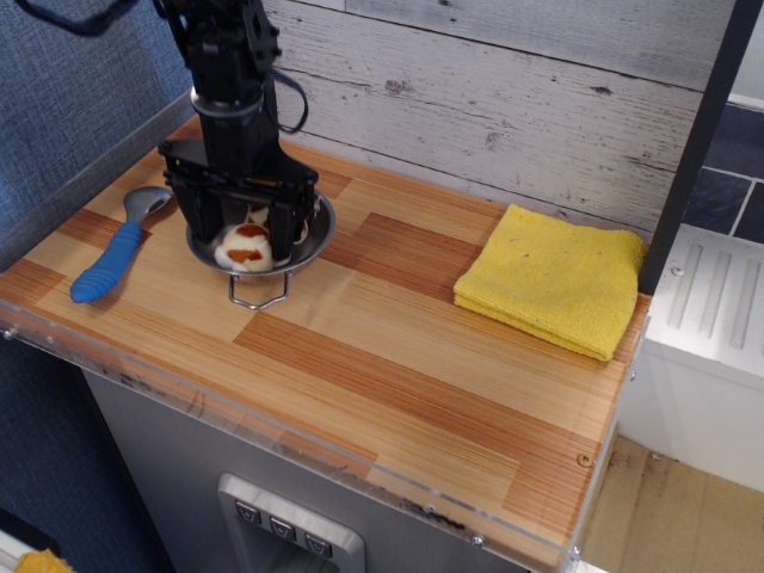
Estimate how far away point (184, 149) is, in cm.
44.6
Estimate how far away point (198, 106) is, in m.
0.398
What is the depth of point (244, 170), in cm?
42.7
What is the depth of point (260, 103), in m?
0.406
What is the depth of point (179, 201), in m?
0.457
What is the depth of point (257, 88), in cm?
41.2
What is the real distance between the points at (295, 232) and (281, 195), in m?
0.044
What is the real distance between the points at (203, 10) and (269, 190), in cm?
13.1
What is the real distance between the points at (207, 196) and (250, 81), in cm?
9.6
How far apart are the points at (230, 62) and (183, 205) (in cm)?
11.4
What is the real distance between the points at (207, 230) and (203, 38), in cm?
13.7
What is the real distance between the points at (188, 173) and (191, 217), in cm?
3.0
